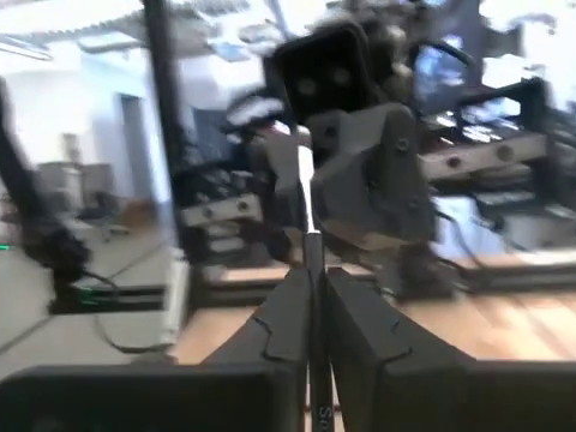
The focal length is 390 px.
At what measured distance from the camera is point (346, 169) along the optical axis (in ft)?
0.477

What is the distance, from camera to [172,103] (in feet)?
1.893

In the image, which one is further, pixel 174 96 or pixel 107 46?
pixel 107 46

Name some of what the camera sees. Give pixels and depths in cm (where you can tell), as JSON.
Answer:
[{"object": "black handle", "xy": [311, 245], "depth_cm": 11.2}, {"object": "silver ferrule", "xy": [305, 174]}]

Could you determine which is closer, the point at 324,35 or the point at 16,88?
the point at 324,35

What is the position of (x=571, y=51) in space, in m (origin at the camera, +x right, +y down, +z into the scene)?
(2.881, -1.676, 3.967)

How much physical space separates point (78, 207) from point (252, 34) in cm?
286.1

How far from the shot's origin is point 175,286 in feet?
1.916

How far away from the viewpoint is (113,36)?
4659 mm

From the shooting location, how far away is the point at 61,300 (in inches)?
25.99

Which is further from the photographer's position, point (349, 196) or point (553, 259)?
point (553, 259)

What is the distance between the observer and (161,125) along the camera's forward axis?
0.581 metres

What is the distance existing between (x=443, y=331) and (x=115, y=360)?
44.0cm

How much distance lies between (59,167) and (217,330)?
15.648 ft

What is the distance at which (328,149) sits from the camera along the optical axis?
0.199 m

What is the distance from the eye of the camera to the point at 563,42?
397.0 cm

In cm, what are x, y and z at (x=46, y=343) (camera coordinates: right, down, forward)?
(-146.5, 77.4, 230.3)

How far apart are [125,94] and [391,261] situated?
16.333ft
